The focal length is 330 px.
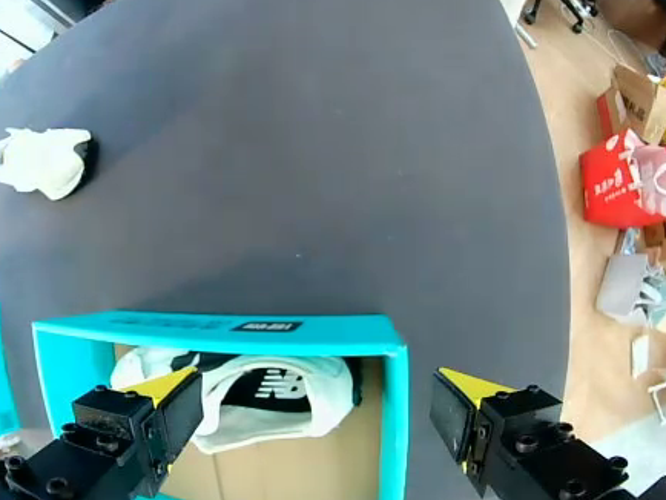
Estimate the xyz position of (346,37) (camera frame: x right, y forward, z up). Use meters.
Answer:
(0.020, 0.363, 0.281)

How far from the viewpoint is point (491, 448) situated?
65 mm

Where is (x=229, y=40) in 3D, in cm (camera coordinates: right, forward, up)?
(-14.5, 38.0, 30.3)

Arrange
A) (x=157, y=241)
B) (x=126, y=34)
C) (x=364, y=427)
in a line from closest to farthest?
(x=364, y=427), (x=157, y=241), (x=126, y=34)

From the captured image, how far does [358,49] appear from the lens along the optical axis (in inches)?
14.19

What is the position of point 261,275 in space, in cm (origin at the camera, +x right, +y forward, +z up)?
(-7.8, 35.1, -2.8)

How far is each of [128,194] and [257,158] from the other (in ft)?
0.638

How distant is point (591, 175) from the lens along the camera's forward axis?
3.134ft

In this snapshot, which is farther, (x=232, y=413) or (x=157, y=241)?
(x=157, y=241)

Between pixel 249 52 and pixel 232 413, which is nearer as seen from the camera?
pixel 232 413

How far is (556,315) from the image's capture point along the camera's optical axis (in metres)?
0.317

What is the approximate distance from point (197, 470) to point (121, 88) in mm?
586

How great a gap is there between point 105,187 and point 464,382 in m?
0.491

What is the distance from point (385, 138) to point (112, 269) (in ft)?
1.289

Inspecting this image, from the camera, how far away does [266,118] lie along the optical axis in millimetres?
364

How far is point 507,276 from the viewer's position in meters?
0.326

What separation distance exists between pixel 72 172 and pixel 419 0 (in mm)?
572

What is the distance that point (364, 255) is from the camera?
0.342 meters

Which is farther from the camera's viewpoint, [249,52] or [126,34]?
[126,34]

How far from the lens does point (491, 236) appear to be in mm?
331

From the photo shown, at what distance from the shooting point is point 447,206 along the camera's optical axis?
1.109ft

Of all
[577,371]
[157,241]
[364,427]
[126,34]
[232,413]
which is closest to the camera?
[232,413]

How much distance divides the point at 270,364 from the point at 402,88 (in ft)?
1.098
